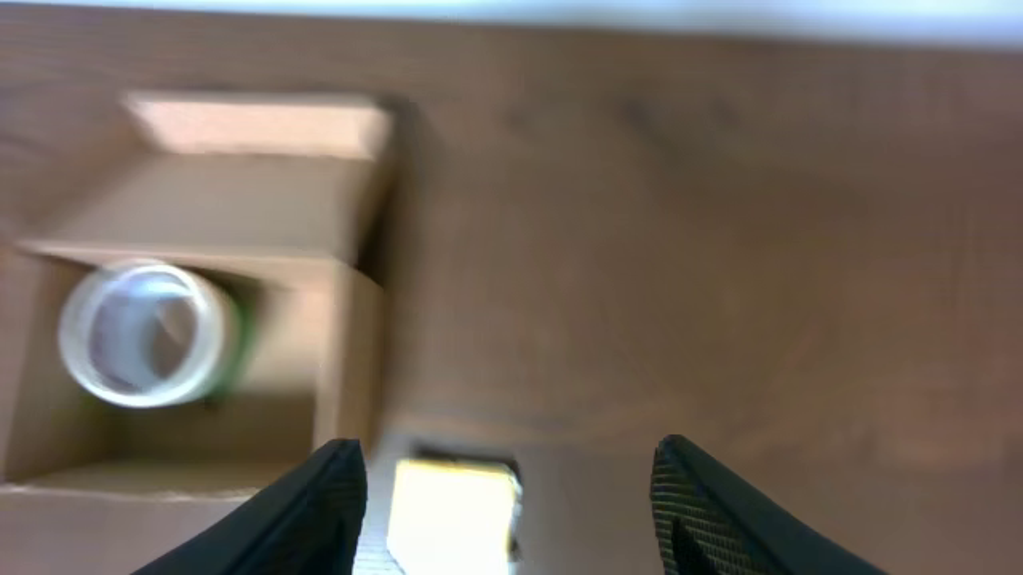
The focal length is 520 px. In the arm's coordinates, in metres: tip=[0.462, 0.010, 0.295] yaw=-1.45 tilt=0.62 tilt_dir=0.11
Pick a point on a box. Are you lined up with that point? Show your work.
Box: pixel (246, 205)
Going straight down, the gripper lands at: (505, 410)
Offset right in the image ≈ -0.176 m
Offset up in the image ≈ 0.136 m
Image right, in the arm's axes = (cos(yaw), sin(yaw)) = (cos(-1.45), sin(-1.45)) = (0.121, -0.993)
Image up, in the arm's axes = (-sin(yaw), cos(yaw)) = (0.993, 0.121)
Move = offset right * image right + offset up * image up = -0.176 * (0.121, -0.993) + 0.136 * (0.993, 0.121) = (0.114, 0.191) m
Goal = tip + move = (0.462, 0.010) + (0.114, 0.191) = (0.576, 0.201) m
Length of the move = sqrt(0.114^2 + 0.191^2) = 0.222 m
Lined up (within 0.02 m)? 0.222 >= 0.02, so no
